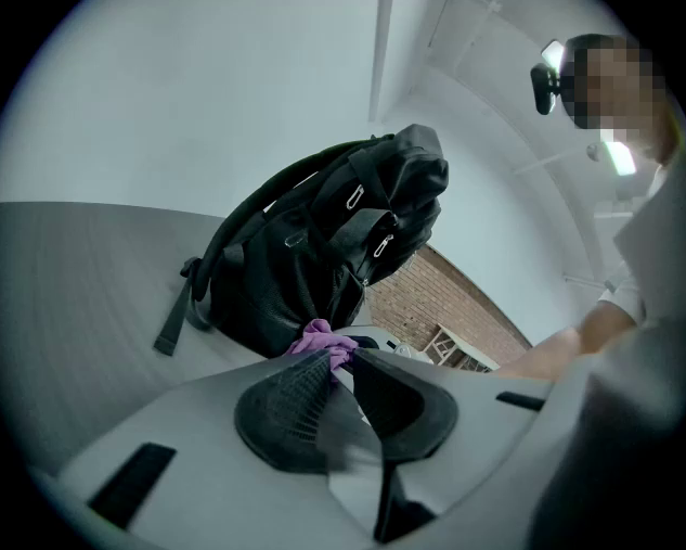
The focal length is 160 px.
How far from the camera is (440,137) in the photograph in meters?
1.390

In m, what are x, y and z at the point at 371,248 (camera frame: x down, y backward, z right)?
(-0.045, -0.275, 0.048)

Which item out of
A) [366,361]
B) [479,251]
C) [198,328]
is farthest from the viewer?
[479,251]

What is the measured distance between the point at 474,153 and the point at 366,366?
2.530m

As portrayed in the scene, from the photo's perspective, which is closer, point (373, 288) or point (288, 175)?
point (288, 175)

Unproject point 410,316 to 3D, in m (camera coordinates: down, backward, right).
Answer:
(0.515, -1.925, 0.834)

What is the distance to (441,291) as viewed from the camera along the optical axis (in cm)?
183.2

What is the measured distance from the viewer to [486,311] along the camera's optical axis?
1809 mm

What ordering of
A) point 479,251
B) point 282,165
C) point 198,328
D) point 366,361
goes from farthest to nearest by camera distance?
point 479,251 > point 282,165 > point 198,328 > point 366,361

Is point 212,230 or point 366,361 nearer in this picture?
point 366,361

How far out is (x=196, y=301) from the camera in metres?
0.196

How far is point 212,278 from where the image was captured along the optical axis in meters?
0.199

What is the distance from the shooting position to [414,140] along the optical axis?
0.171 metres

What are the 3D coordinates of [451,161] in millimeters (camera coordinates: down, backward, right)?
(-1299, -1440, 1244)

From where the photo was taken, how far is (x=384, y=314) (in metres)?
1.955

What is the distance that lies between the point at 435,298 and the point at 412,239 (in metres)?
1.907

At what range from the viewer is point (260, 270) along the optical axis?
7.63 inches

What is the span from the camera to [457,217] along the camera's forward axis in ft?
5.169

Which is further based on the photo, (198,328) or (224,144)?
(224,144)

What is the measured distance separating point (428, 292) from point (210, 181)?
214.0cm

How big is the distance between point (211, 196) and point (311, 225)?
59.9 centimetres

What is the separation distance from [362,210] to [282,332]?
0.634ft

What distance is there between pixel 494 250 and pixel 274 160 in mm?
2410
